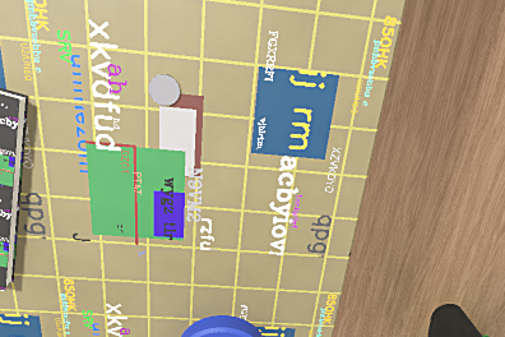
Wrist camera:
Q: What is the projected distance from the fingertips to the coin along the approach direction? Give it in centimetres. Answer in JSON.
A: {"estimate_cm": 24.4}
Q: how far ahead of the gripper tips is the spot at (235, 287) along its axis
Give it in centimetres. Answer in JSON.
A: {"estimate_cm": 25.5}
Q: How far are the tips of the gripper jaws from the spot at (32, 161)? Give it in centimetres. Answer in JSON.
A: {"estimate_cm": 30.0}
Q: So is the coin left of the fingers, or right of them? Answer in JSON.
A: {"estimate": "left"}
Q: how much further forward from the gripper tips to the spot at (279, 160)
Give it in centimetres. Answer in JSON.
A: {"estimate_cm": 25.1}
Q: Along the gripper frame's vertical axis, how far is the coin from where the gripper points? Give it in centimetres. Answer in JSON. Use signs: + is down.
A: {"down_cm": -2.3}
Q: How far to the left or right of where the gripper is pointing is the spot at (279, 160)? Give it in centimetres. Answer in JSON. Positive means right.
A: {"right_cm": 2.9}
